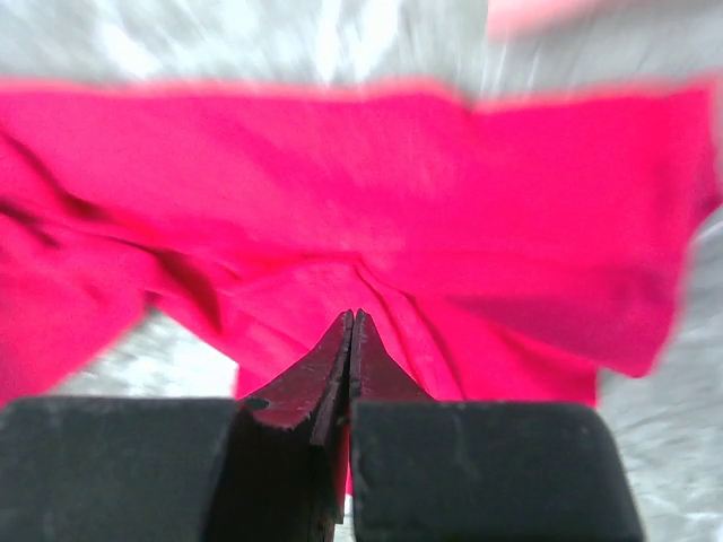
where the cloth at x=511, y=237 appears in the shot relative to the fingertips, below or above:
Above.
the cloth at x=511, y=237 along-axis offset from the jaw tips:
5.2 centimetres.
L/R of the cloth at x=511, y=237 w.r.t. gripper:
Right.
